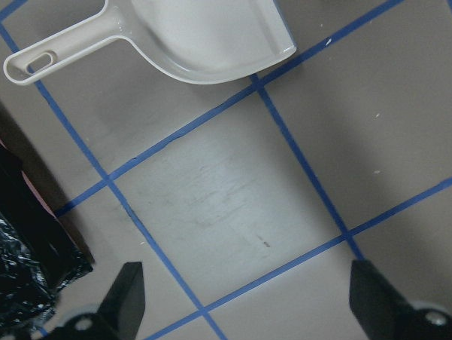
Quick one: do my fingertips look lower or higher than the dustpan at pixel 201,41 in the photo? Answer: The fingertips are lower in the photo.
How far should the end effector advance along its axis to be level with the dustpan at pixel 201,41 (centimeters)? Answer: Counting only the direction the gripper points, the dustpan at pixel 201,41 is ahead of the jaw tips by 30.3 centimeters.
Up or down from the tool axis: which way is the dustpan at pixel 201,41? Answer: In the end effector's frame, pointing straight at the dustpan at pixel 201,41 requires the gripper to move up.
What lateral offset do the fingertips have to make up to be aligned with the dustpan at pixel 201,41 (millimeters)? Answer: Seen from the wrist camera, the dustpan at pixel 201,41 is offset from the fingertips by 43 millimeters left.
